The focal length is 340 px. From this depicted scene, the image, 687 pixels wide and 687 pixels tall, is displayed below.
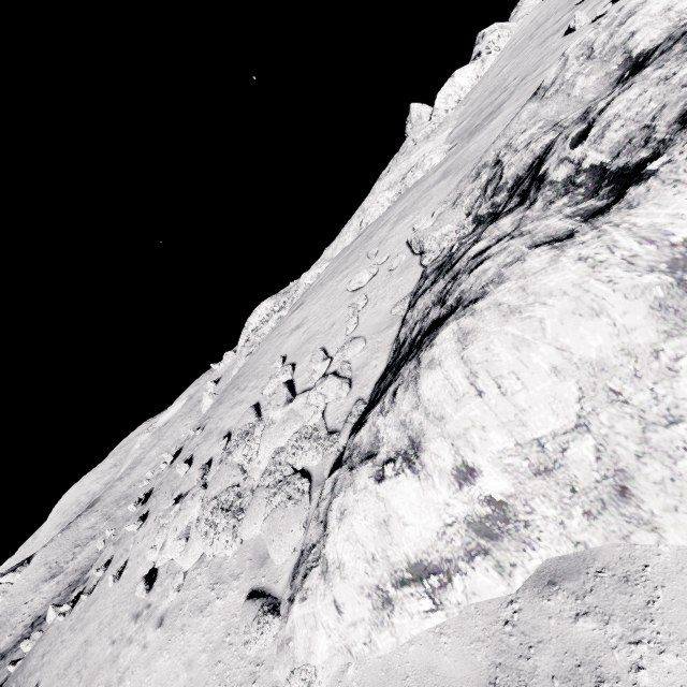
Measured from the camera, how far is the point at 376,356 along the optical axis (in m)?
8.40

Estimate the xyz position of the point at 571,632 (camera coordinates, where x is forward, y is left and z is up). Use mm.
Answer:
(3193, -2121, -2689)

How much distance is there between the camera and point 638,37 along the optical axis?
7391 millimetres

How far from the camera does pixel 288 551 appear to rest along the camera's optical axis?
6.01m

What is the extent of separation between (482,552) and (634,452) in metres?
1.89

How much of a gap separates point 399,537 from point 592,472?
7.20 feet

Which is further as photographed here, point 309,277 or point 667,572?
point 309,277

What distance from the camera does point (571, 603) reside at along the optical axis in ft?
10.9

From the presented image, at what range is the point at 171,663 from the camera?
6.31 metres

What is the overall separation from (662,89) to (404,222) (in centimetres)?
899

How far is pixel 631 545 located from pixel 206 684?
21.1 feet

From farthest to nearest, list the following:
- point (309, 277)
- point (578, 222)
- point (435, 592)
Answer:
point (309, 277) → point (578, 222) → point (435, 592)

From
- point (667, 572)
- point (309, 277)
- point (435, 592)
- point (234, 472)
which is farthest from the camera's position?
point (309, 277)

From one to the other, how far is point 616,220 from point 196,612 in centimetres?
937

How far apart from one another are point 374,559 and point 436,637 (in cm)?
99

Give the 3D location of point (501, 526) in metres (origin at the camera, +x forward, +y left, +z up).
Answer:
(3.86, -1.78, -2.06)

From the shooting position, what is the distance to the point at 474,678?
135 inches

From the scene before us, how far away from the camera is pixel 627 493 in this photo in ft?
10.8

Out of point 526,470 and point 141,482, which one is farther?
point 141,482

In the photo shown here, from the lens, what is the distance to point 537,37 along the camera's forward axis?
18453 millimetres

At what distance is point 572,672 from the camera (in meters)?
3.03

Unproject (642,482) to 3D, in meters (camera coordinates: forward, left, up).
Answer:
(3.21, -2.80, -1.30)

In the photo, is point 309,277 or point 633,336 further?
point 309,277
